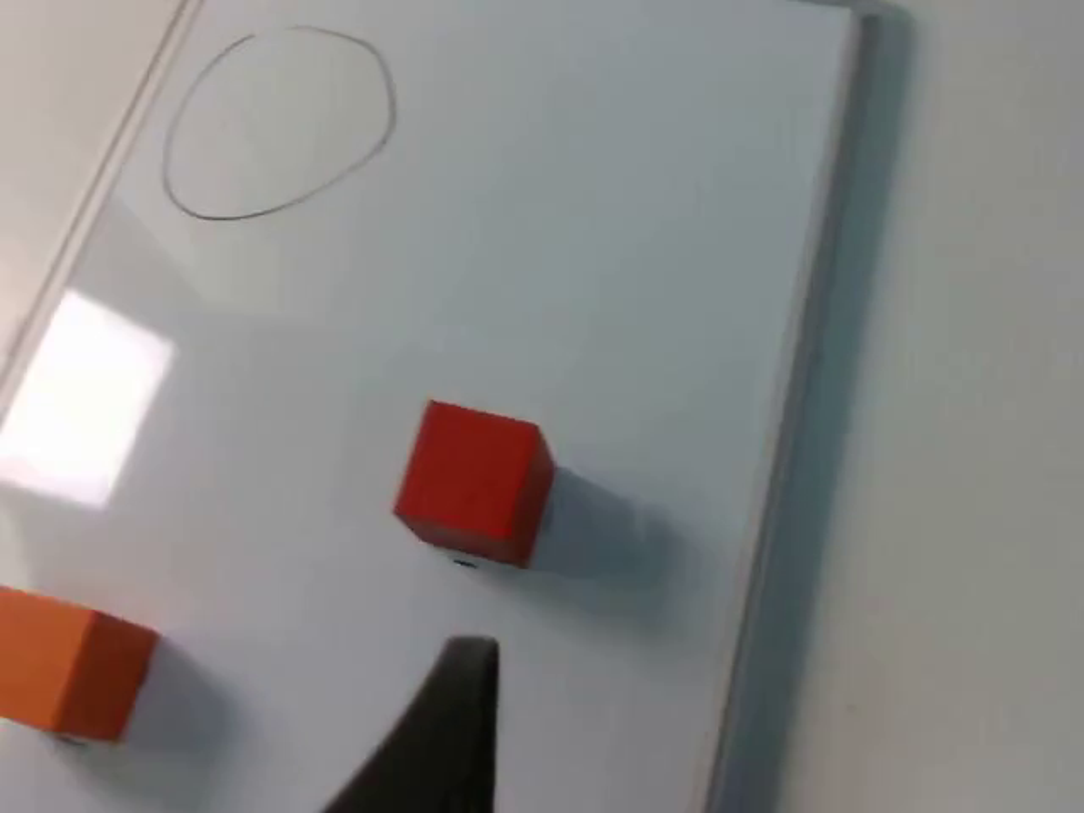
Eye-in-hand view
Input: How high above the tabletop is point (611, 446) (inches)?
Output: approximately 0.0 inches
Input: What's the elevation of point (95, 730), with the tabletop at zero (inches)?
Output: approximately 0.6 inches
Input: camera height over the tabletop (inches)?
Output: approximately 17.1 inches
